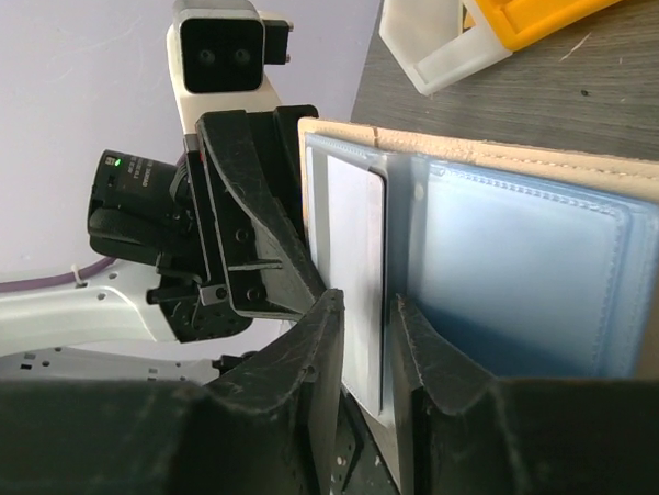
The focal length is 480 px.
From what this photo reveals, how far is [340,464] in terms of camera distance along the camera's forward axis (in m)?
0.501

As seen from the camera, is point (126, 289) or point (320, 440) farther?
point (126, 289)

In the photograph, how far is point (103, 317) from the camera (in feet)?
1.206

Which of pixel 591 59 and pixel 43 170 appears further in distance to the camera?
pixel 43 170

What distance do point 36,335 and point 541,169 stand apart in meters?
0.391

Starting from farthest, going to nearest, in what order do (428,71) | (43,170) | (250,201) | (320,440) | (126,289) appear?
1. (43,170)
2. (428,71)
3. (126,289)
4. (250,201)
5. (320,440)

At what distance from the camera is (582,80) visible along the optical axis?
275 mm

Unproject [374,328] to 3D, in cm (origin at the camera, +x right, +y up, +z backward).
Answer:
(1.4, -2.6, -14.9)

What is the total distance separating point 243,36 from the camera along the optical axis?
0.245 meters

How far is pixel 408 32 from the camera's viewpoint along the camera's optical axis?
1.310ft

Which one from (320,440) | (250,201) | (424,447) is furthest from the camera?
(250,201)

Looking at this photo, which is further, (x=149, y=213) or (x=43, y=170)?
(x=43, y=170)

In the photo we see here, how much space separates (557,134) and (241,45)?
0.197m

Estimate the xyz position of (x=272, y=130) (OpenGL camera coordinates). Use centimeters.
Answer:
(-2.9, 6.1, -24.9)

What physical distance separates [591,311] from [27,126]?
0.763 meters

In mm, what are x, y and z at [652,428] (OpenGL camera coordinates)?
(22, -12, -30)

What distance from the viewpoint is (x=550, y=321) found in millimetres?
94

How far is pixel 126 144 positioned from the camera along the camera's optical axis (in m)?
0.707

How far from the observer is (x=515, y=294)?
0.331 ft

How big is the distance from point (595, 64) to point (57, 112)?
0.669 meters

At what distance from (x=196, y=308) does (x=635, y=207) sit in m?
0.322

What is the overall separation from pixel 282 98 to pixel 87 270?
17.53 inches

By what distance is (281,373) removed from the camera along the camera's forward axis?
0.081 meters
